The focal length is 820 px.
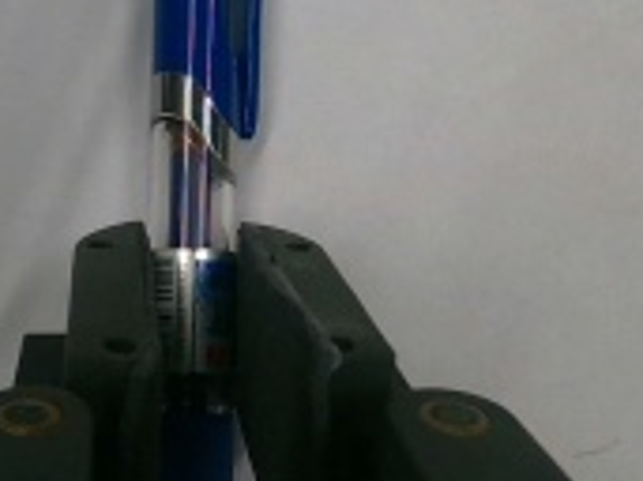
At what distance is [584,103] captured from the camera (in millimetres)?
126

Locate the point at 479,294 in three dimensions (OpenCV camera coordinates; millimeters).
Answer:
(21, 8, 120)

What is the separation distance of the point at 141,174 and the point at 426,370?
0.05 m

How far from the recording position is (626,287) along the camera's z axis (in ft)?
0.41

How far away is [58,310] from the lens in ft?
0.36

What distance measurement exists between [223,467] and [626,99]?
77mm

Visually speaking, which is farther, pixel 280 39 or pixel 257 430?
pixel 280 39

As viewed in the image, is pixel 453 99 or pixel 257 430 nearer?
pixel 257 430

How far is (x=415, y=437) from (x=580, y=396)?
0.181ft

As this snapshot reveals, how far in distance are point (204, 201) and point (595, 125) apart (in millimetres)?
60

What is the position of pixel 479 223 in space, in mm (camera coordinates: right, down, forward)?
(21, -2, 121)

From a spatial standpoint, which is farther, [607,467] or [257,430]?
[607,467]

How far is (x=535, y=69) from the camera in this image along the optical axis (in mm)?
125

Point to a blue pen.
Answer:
(208, 5)

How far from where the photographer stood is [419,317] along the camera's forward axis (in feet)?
0.39

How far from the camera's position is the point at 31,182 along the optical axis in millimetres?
110

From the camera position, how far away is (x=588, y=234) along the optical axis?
0.407 feet

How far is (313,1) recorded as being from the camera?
12.0cm
